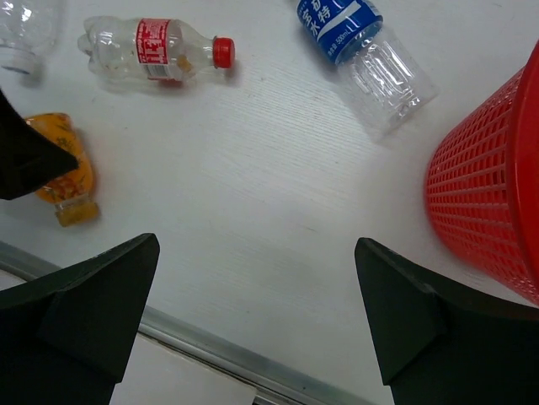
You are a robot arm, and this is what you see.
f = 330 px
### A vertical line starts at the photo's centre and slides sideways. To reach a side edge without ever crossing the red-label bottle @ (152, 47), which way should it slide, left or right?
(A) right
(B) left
A

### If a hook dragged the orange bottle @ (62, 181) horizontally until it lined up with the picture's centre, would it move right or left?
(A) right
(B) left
A

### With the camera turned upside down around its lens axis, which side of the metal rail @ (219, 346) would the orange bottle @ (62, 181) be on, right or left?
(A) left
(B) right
B

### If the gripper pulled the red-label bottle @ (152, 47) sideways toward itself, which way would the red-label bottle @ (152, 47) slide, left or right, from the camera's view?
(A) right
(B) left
A

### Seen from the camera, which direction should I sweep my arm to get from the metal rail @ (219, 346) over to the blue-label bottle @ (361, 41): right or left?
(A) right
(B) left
A

